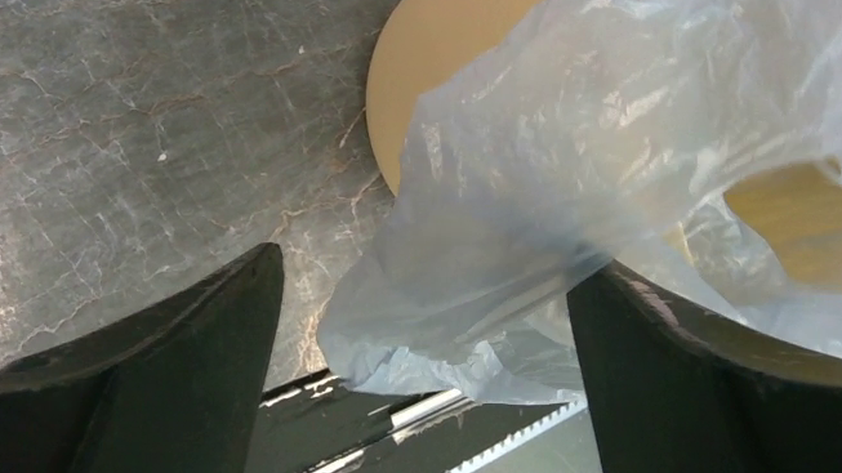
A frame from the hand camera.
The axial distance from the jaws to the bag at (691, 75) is 2 centimeters.
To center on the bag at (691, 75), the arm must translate right.
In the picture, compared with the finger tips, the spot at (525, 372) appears lower.
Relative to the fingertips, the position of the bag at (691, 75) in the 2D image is higher.
